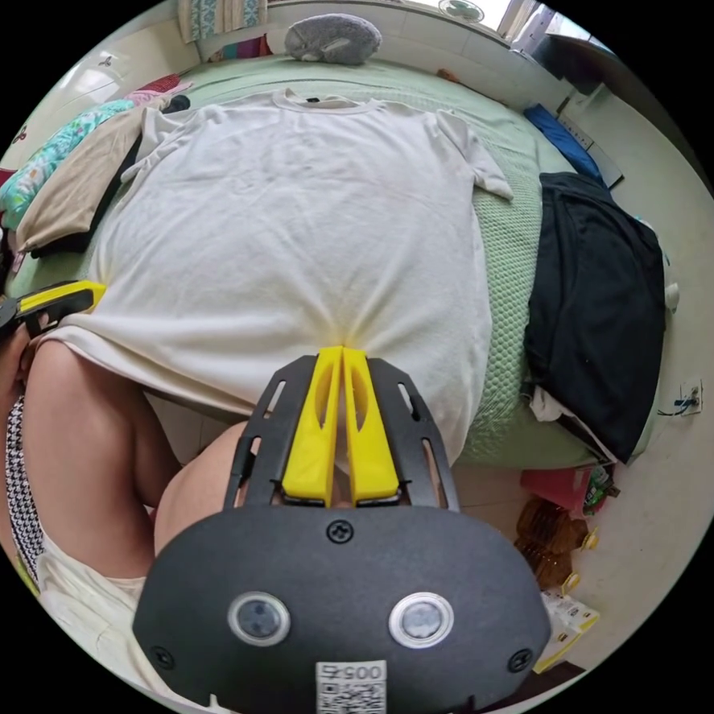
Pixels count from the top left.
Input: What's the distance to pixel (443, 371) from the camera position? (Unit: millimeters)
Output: 163
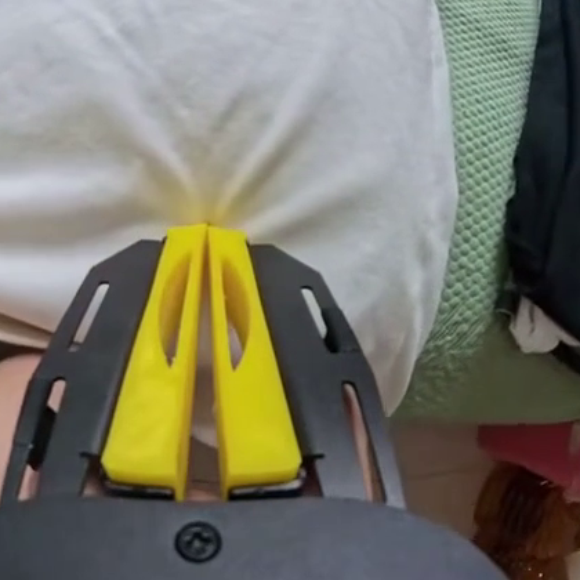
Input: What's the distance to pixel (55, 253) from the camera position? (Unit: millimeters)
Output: 136
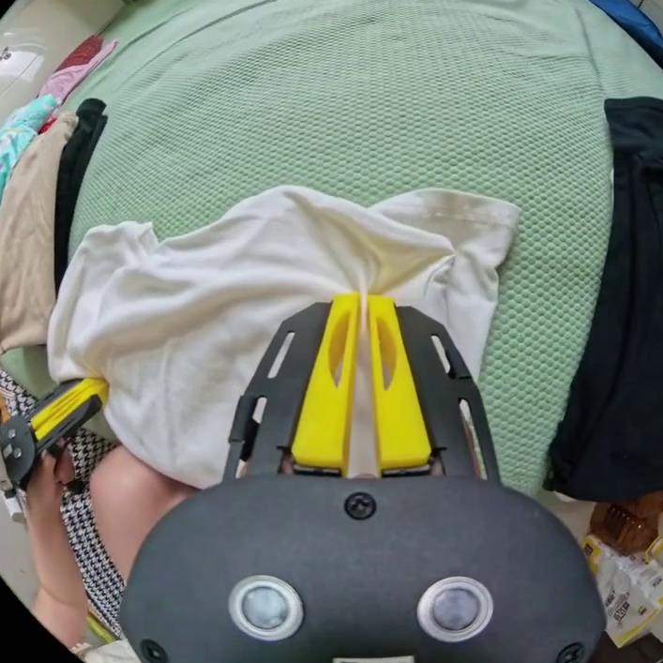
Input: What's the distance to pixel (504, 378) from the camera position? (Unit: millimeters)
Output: 157
